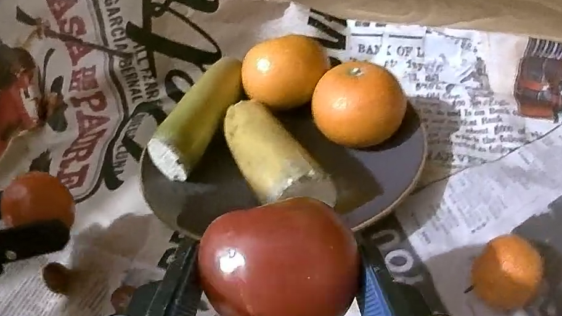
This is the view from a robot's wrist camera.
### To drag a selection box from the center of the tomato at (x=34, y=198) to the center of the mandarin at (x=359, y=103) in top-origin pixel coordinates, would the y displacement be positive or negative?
Negative.

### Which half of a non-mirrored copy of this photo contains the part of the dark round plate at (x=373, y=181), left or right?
Right.

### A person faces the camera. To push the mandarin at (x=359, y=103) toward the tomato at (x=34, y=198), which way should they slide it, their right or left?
Right.

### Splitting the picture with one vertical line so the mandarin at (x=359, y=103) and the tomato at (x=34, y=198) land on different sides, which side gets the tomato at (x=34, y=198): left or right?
Left.

